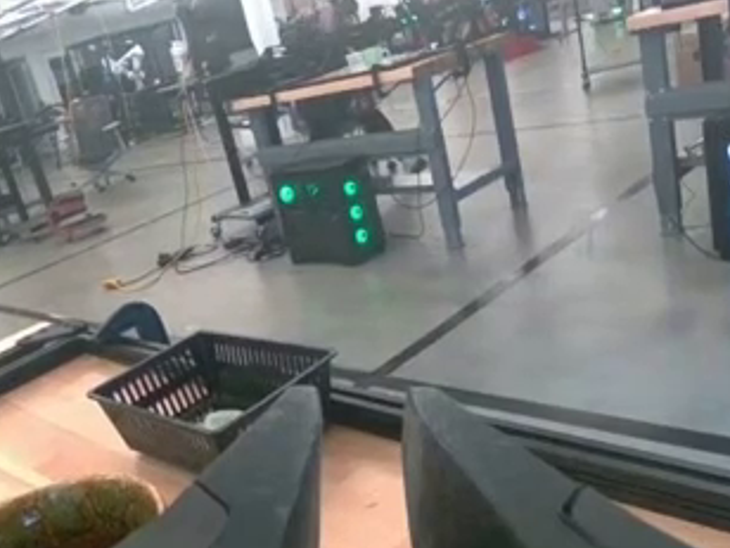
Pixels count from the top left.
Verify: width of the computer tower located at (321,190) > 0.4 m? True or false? true
